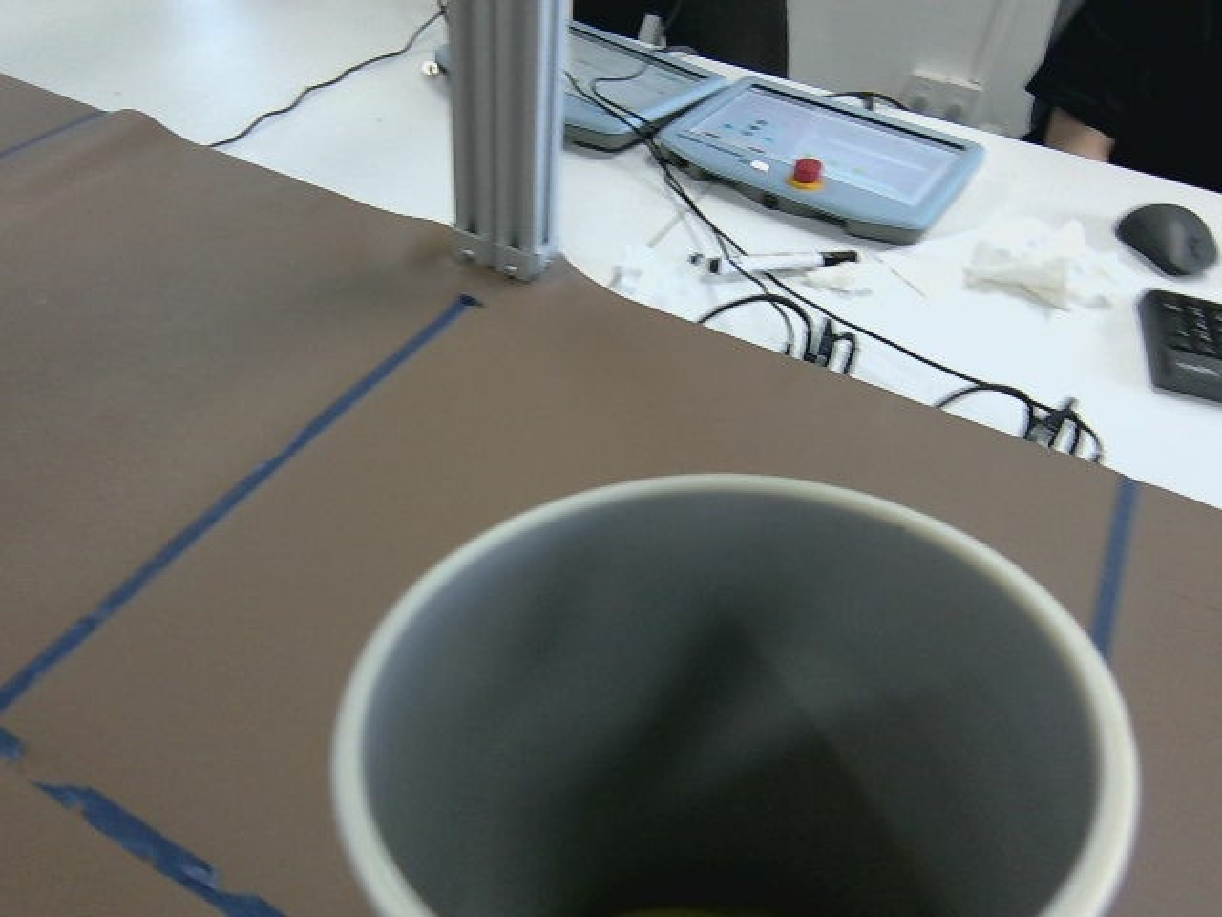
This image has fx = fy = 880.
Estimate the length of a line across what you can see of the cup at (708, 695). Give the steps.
Physical size ~ 9.0 cm
Edges: (344, 695), (1119, 695)
Apparent size = 1119 - 344 = 775 px
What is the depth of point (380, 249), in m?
0.60
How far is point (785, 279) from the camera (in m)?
0.79
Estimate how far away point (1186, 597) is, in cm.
43.3
